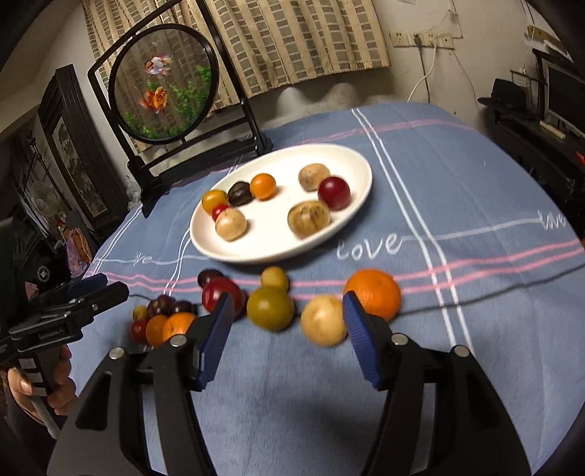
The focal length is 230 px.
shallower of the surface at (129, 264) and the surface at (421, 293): The surface at (421, 293)
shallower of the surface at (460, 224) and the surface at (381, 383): The surface at (381, 383)
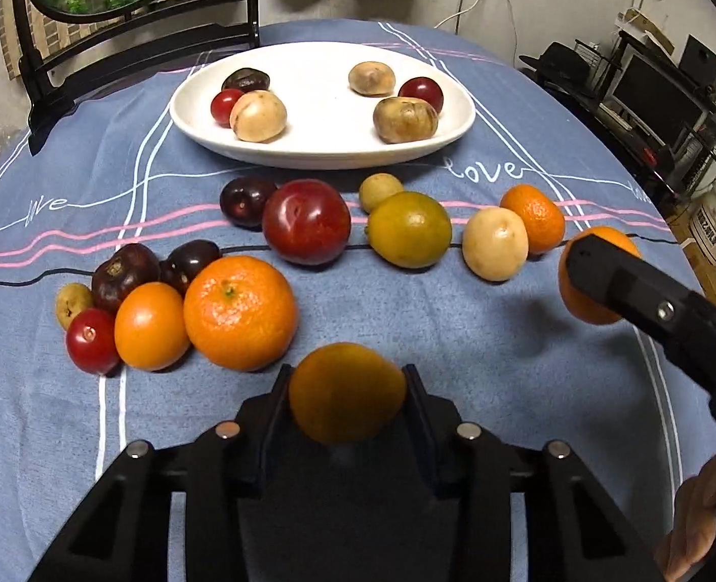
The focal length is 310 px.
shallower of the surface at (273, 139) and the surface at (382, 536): The surface at (382, 536)
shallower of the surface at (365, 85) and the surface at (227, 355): The surface at (227, 355)
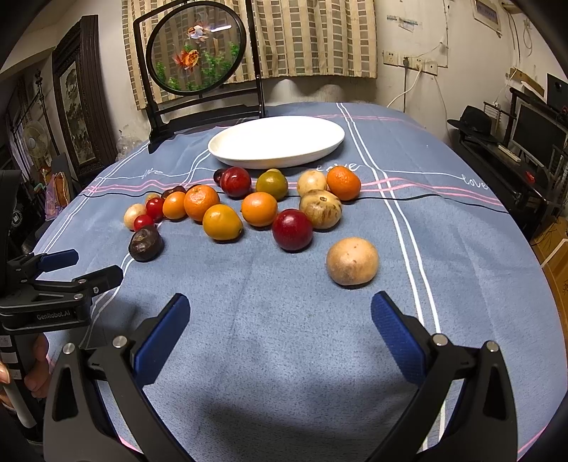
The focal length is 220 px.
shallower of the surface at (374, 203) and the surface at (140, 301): The surface at (140, 301)
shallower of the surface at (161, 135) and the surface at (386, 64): The surface at (161, 135)
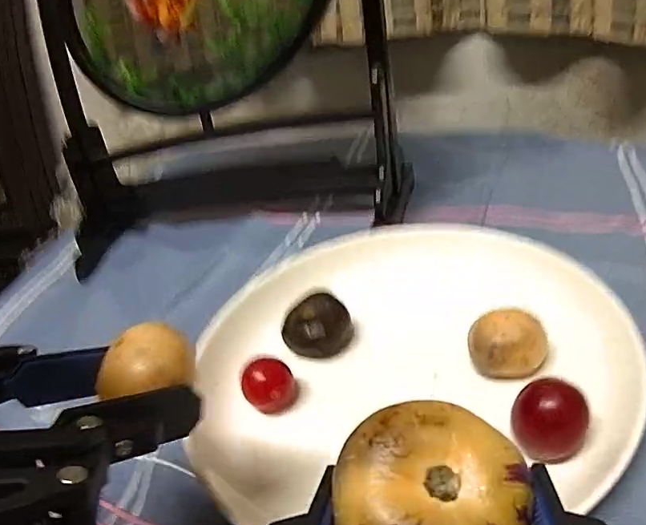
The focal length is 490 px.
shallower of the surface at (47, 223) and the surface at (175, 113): The surface at (175, 113)
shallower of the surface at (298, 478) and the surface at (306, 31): The surface at (298, 478)
